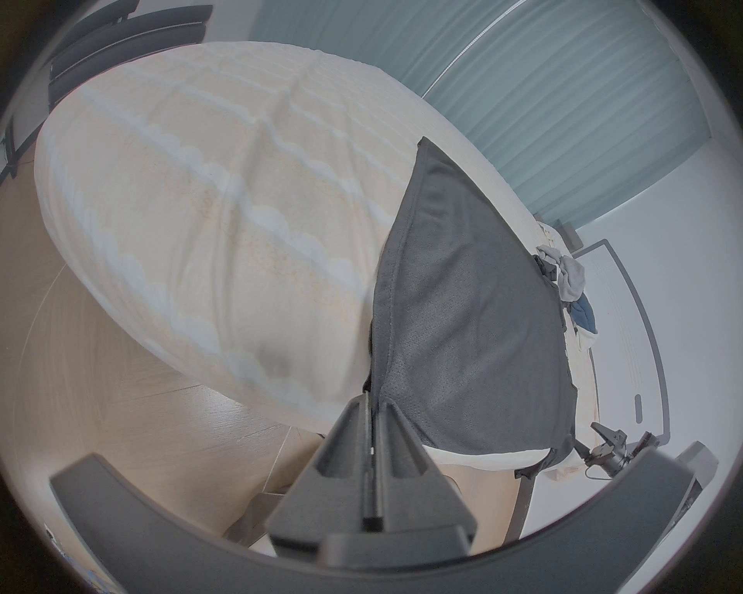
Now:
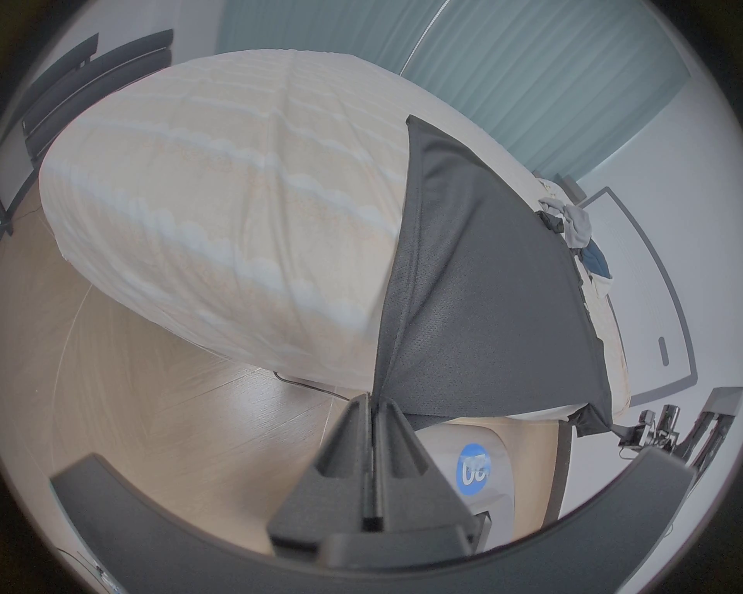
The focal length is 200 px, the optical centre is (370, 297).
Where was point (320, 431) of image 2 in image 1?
[275, 452]
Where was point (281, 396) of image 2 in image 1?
[240, 410]
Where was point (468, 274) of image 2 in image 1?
[445, 351]
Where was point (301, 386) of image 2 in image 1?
hidden
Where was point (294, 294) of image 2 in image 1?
[231, 365]
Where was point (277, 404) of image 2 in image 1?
[235, 418]
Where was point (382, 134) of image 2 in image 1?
[383, 161]
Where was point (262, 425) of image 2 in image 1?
[217, 436]
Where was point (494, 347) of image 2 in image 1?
[458, 431]
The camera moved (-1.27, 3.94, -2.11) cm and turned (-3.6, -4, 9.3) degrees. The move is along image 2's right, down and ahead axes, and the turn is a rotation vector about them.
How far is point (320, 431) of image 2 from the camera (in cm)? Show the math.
Same point in image 1: (275, 452)
Lens distortion: too large to triangulate
Depth ≈ 42.7 cm
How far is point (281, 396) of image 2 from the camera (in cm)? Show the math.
Same point in image 1: (240, 410)
Lens distortion: too large to triangulate
Depth ≈ 42.3 cm
